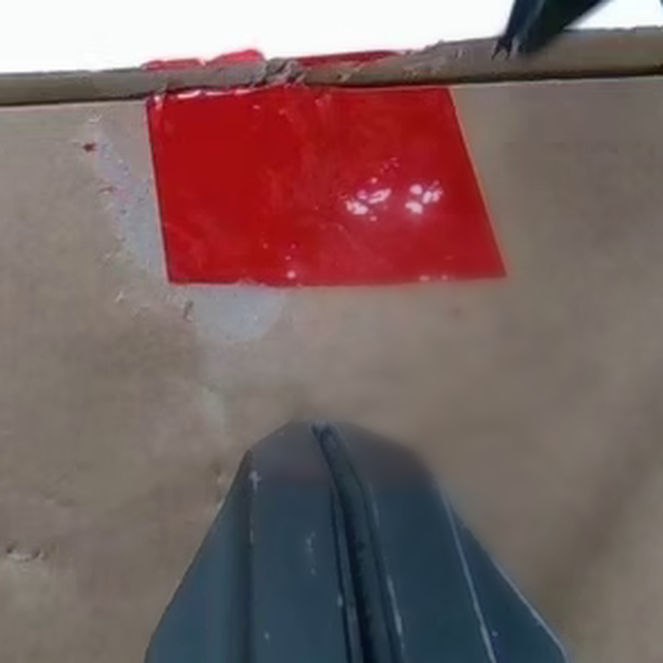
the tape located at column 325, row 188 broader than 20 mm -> yes
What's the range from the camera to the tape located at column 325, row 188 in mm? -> The camera sees the tape located at column 325, row 188 at a depth of 115 mm.
